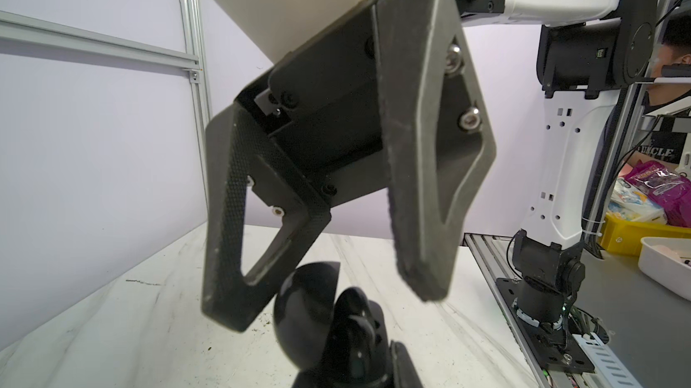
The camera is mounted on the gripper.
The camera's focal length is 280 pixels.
Is the glossy black charging case at x=355, y=343 positioned less than 9 mm from the arm's fingertips?
[A] Yes
[B] No
Answer:
[B]
